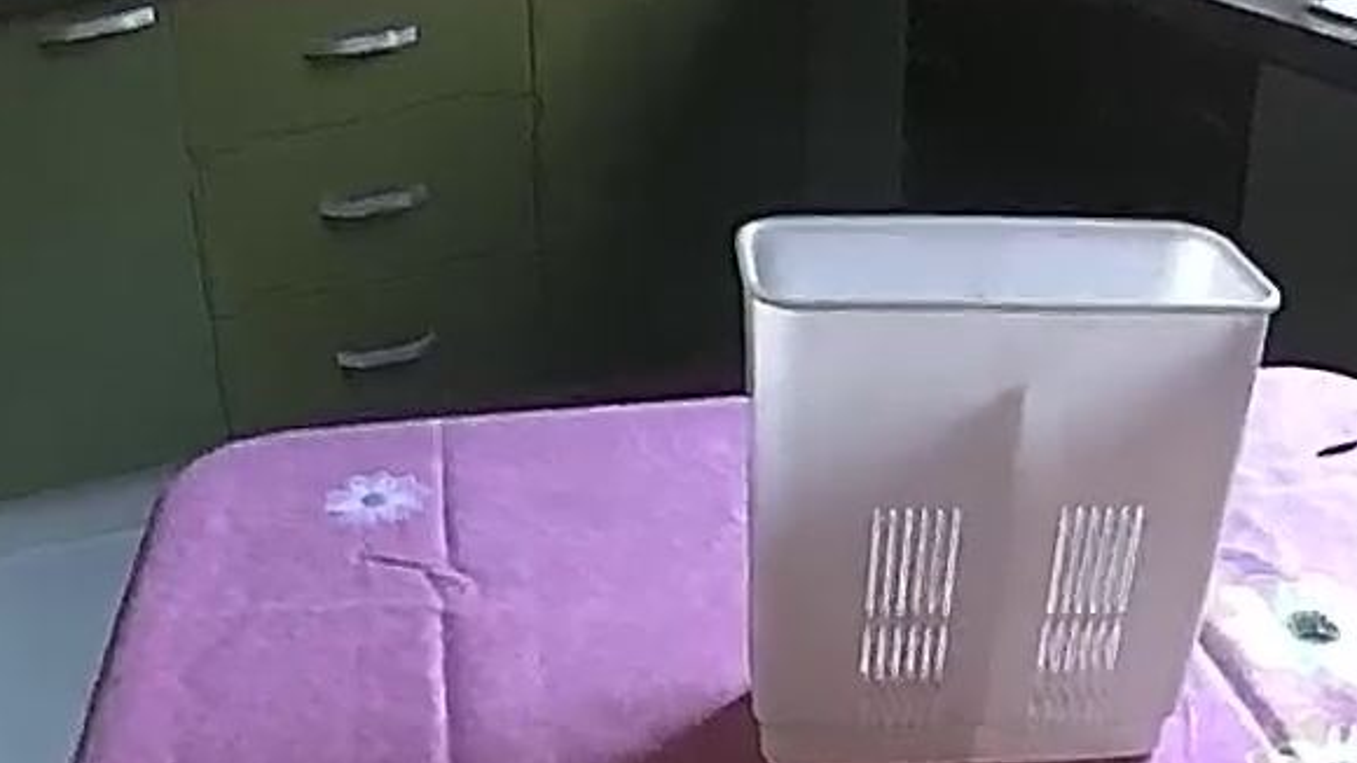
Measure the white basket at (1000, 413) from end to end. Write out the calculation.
Physical size ≈ 16.7 cm
Opposite edges: (1006, 218), (1017, 761)
Apparent size = sqrt((1017 - 1006)^2 + (761 - 218)^2) = 543 px
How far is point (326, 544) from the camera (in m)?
0.575
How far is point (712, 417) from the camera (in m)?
0.649
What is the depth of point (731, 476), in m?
0.606
